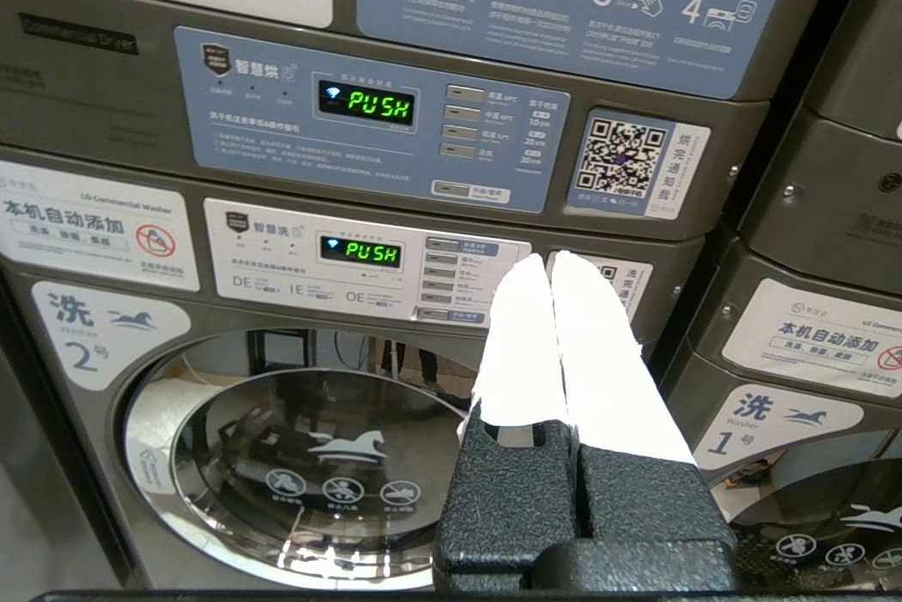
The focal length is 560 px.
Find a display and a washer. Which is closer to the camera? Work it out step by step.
Display: at (350, 100), depth ≈ 40.4 cm
Washer: at (857, 398), depth ≈ 58.1 cm
Depths: 40.4 < 58.1
Closer: display
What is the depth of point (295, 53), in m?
0.383
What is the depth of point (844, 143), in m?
0.434
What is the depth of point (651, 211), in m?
0.476
